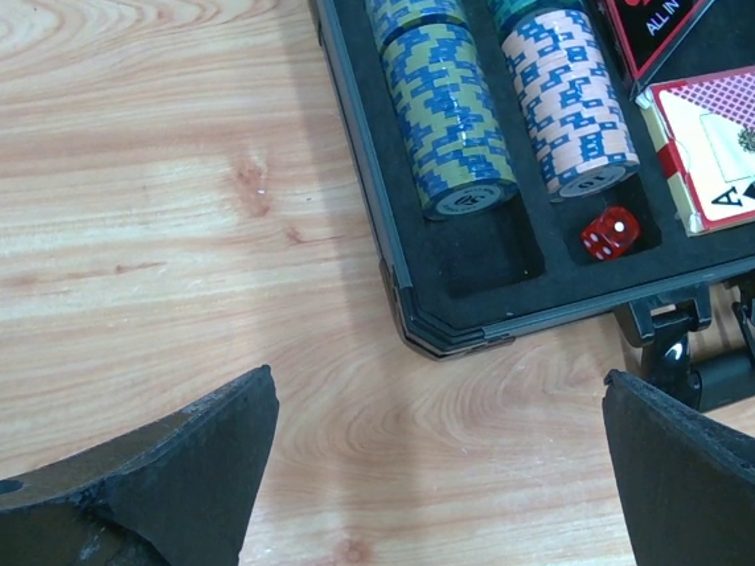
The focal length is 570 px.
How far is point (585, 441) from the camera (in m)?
0.264
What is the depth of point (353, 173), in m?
0.273
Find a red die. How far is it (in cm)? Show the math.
Position in the image: (611, 234)
Opposite edges: (589, 253), (632, 217)
Size in the image = √((632 − 589)² + (253 − 217)²) = 56 px
Real size ≈ 2.3 cm
Distance from the camera = focal length × real size / size in the image = 570 × 2.3 / 56 = 23.4 cm
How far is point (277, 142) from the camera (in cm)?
27.1
